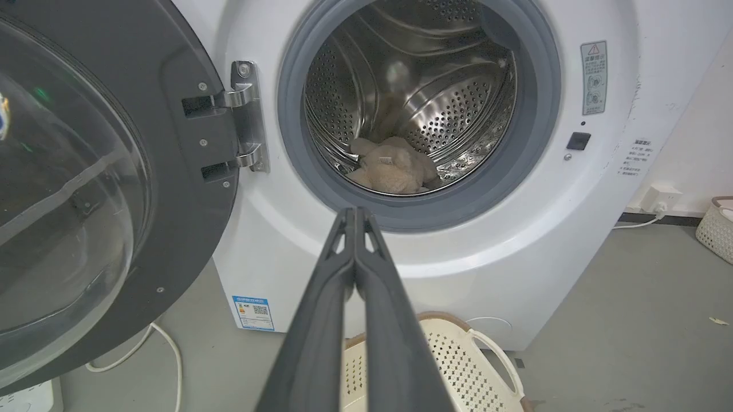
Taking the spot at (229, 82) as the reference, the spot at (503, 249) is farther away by 103 millimetres.
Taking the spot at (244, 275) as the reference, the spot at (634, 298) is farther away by 228 millimetres.
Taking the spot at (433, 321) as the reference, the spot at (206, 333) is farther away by 106 millimetres.
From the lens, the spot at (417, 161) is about 612 millimetres away.
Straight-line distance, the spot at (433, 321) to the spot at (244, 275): 347 millimetres.
